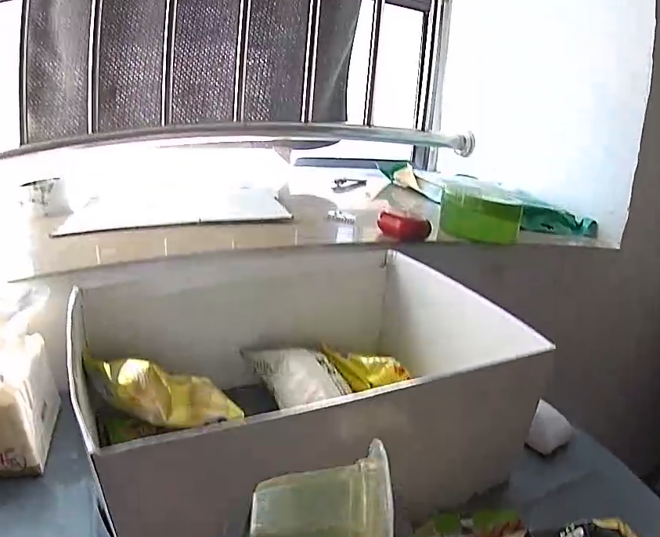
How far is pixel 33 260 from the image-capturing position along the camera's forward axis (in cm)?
39.8

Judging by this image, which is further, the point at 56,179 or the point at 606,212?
the point at 606,212

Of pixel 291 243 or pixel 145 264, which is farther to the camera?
pixel 291 243

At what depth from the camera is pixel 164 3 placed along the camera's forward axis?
698mm

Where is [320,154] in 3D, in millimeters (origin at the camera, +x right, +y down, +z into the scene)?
(-18, -237, 981)

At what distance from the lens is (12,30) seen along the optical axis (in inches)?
23.83

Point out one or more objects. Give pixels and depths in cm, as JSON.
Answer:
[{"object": "white box", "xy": [328, 439], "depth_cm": 21.5}]

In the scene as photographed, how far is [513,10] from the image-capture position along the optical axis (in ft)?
2.66

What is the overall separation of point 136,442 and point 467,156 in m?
0.96

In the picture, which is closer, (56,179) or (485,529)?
(485,529)

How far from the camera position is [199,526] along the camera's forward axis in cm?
19.6

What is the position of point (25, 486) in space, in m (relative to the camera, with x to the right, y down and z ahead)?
(-0.225, 0.145, 0.273)

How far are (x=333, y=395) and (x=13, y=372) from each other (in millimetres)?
235

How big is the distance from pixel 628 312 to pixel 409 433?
0.66 metres

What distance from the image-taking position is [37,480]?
28.3 centimetres

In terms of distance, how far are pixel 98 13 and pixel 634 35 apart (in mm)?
835

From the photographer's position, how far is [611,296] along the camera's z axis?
68.0 centimetres

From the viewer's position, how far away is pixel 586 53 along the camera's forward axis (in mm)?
679
